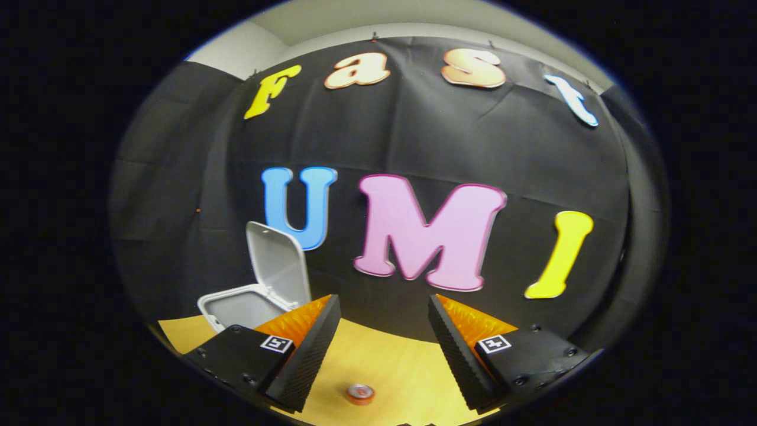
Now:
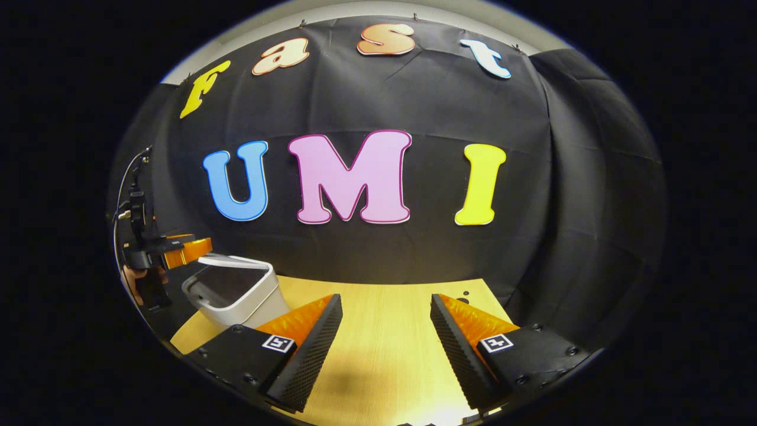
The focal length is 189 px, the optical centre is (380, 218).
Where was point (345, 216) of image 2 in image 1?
[409, 275]
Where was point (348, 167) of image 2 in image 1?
[426, 222]
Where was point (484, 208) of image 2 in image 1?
[558, 282]
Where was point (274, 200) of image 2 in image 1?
[333, 237]
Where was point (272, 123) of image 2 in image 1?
[344, 150]
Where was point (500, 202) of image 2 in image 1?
[571, 275]
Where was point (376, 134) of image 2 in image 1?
[466, 187]
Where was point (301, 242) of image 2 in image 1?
[351, 287]
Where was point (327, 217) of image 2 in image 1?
[389, 271]
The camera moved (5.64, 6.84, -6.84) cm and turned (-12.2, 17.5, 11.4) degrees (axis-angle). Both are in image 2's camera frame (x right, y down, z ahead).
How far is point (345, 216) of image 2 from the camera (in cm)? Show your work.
In image 1: (409, 275)
Lens distortion: too large to triangulate
Depth ~ 58.0 cm
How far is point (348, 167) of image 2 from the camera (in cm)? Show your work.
In image 1: (426, 222)
Lens distortion: too large to triangulate
Depth ~ 50.9 cm
